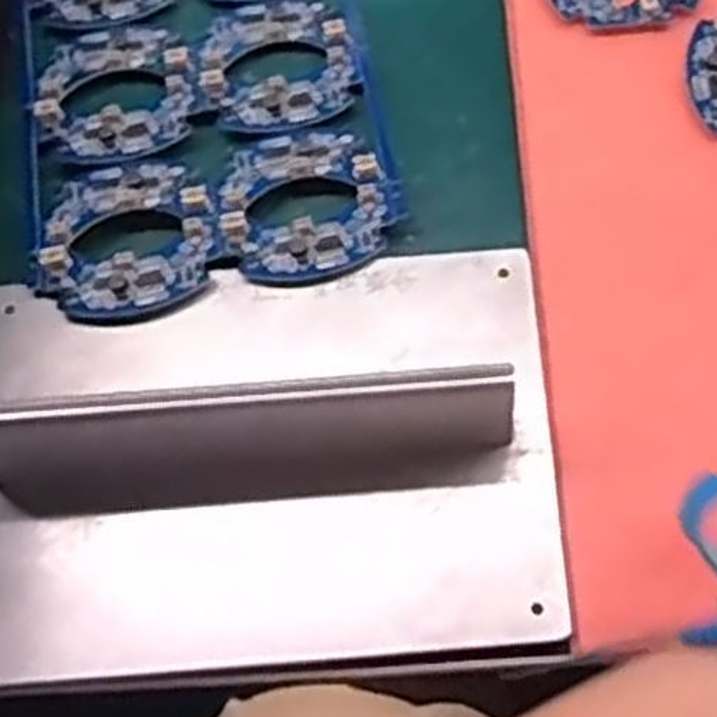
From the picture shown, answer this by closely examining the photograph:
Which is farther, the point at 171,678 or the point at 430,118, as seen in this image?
the point at 430,118

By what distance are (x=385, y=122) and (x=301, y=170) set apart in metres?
0.043

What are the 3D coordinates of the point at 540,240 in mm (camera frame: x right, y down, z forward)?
(68, -44, 392)

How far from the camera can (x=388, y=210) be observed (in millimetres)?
401

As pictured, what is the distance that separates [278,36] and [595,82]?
0.434 ft

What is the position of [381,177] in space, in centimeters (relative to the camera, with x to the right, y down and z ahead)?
(0.9, -6.9, 40.5)

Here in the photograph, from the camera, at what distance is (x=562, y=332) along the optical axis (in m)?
0.376

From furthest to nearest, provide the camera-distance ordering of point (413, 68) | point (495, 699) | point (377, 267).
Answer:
point (413, 68) → point (377, 267) → point (495, 699)

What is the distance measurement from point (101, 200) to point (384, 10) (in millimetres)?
144

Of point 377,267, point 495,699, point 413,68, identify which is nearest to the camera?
point 495,699

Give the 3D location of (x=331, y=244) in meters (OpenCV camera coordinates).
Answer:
(-0.009, -0.042, 0.395)

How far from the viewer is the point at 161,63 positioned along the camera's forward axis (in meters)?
0.437

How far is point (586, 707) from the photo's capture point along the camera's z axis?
326 millimetres

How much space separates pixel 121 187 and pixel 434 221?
0.390 ft

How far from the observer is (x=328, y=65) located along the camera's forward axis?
433mm

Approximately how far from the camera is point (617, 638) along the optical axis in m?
0.336

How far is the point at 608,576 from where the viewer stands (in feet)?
1.123

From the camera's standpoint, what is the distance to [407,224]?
1.332ft

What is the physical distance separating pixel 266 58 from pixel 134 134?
0.063 meters

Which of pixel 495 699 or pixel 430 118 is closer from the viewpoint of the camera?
pixel 495 699

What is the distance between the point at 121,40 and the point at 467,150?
0.150 metres

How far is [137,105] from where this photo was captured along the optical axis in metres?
0.433
